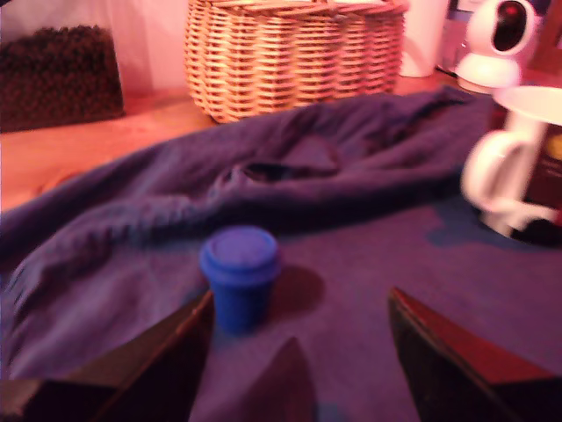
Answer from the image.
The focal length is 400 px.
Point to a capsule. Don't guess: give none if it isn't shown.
240,276
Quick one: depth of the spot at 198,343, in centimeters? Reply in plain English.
Around 11.2 centimetres.
